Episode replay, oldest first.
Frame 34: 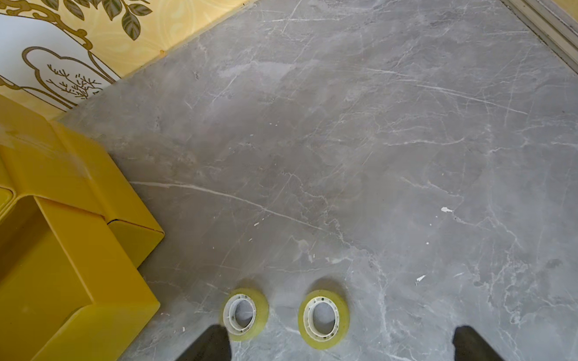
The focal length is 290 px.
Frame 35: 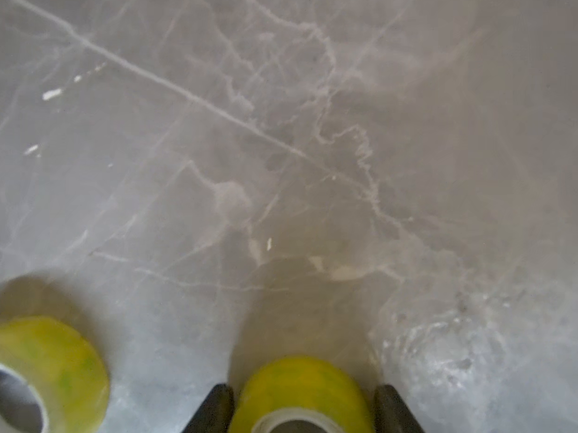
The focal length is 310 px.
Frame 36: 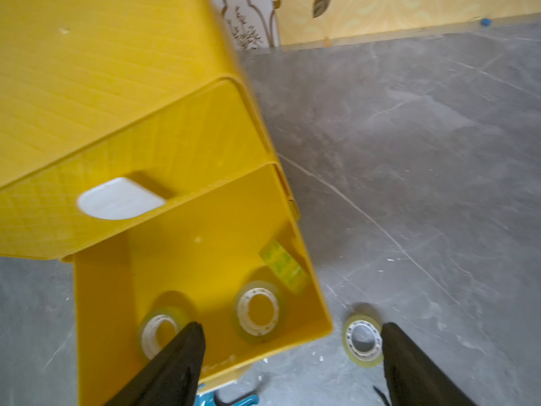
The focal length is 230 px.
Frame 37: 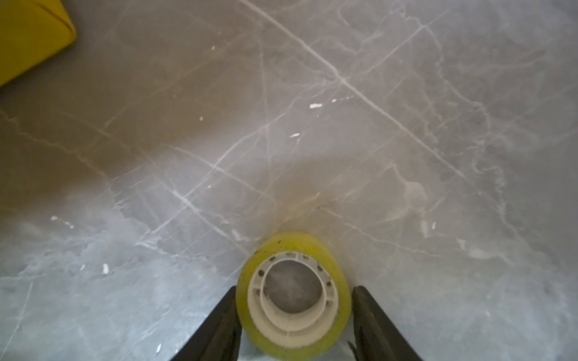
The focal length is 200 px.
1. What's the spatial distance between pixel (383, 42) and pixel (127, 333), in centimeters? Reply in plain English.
The distance is about 18.4 cm.
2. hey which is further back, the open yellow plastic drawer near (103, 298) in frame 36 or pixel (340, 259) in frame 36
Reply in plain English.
That's pixel (340, 259) in frame 36.
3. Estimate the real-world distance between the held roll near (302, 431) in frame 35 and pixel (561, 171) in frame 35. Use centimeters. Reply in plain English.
Around 10.6 cm, point to point.
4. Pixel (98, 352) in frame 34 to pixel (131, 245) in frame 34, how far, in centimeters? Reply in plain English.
It's about 12.8 cm.
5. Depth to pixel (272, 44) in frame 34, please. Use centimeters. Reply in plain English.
Roughly 44.2 cm.
